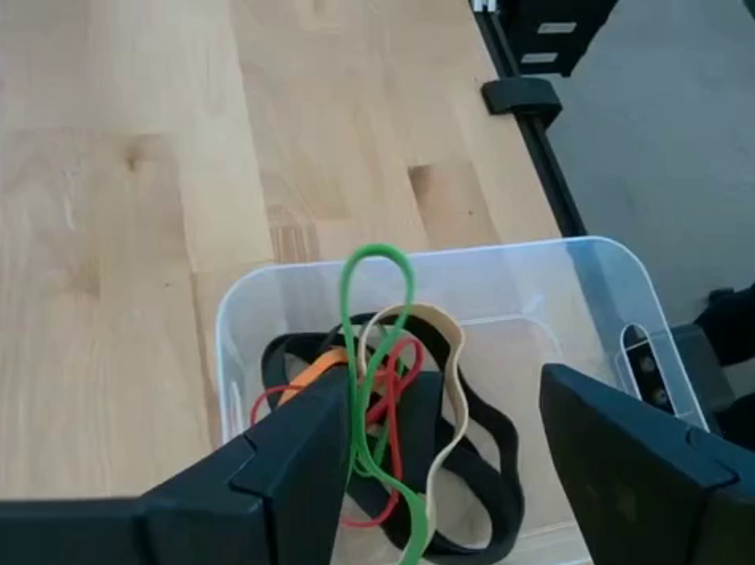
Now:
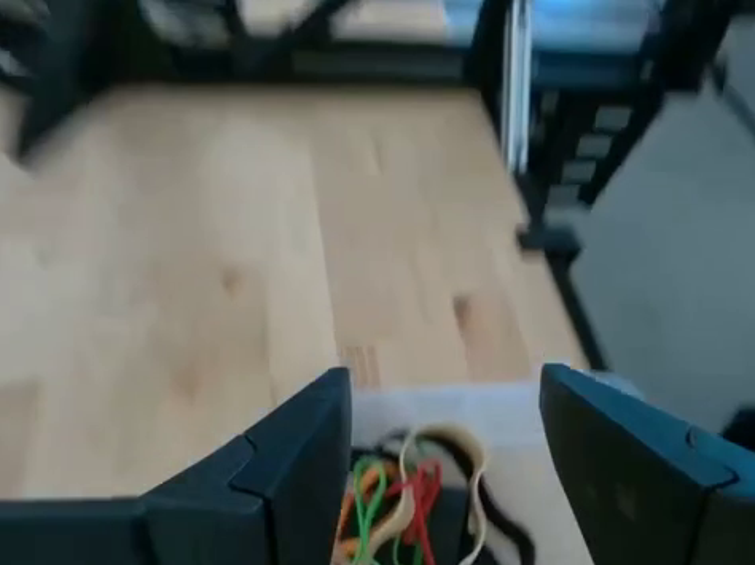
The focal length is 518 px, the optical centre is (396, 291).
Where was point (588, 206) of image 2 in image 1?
[566, 75]
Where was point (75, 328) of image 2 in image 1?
out of view
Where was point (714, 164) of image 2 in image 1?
[697, 43]
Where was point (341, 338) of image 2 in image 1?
[275, 217]
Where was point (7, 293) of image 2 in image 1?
out of view
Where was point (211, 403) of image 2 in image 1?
[115, 301]
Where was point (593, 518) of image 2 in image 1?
on the gripper
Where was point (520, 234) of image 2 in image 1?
[487, 92]
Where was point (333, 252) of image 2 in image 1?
[261, 117]
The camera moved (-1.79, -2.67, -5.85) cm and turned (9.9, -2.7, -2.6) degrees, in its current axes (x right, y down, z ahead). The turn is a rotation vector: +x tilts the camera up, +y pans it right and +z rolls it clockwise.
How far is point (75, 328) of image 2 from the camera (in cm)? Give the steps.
Same point in image 1: out of view, so can't triangulate
Depth ≈ 34.8 cm
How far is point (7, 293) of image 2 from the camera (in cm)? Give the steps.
Same point in image 1: out of view, so can't triangulate
Depth ≈ 35.3 cm
